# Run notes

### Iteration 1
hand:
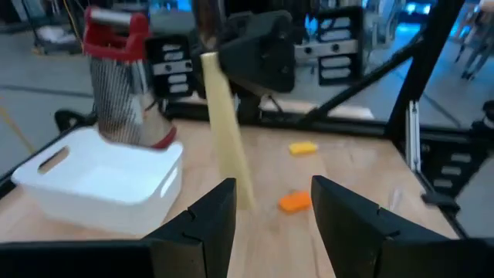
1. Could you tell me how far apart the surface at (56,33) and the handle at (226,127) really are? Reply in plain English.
~494.6 centimeters
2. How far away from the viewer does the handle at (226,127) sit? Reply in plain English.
Approximately 14.7 centimeters.
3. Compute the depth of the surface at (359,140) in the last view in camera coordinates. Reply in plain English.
The surface at (359,140) in the last view sits about 60.2 centimeters away.
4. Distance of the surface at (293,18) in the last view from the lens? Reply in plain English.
19.8 centimeters from the camera.

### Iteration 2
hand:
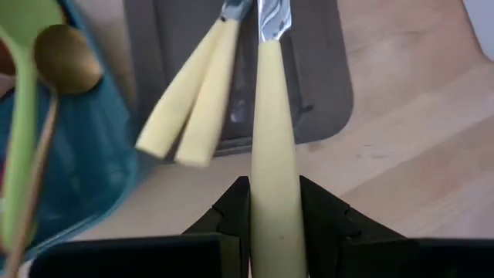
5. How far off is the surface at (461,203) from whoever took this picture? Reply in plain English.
It's 23.7 centimeters away.
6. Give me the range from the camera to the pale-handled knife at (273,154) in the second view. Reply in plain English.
It's roughly 9.1 centimeters from the lens.
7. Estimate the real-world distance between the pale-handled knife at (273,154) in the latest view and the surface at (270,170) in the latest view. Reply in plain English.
Around 0.6 centimeters, point to point.

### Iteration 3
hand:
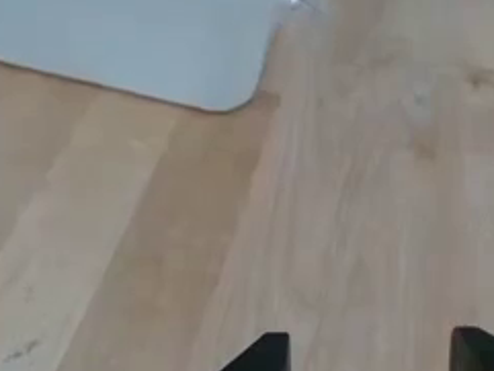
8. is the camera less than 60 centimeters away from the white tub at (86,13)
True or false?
true
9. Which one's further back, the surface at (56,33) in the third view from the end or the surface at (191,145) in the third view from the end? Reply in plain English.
It's the surface at (56,33) in the third view from the end.
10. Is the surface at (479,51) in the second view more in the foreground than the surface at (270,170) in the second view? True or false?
false
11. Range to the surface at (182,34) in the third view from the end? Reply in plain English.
The depth is 21.2 centimeters.
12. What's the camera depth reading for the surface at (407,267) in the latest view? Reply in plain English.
The surface at (407,267) in the latest view sits about 31.1 centimeters away.
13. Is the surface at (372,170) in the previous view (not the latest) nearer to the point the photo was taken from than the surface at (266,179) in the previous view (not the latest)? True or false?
false
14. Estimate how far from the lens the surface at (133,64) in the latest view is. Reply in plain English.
That's 35.8 centimeters.
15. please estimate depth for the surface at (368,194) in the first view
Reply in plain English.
About 45.0 centimeters from the camera.
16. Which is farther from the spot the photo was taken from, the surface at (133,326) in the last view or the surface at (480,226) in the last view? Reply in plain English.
The surface at (480,226) in the last view is more distant.
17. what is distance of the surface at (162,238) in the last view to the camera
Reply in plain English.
About 30.9 centimeters from the camera.
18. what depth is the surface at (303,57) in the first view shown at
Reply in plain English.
Maybe 19.2 centimeters.
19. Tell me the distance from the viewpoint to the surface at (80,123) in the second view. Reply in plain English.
Somewhere near 21.9 centimeters.
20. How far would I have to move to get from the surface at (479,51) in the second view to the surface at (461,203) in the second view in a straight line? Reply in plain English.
~14.7 centimeters
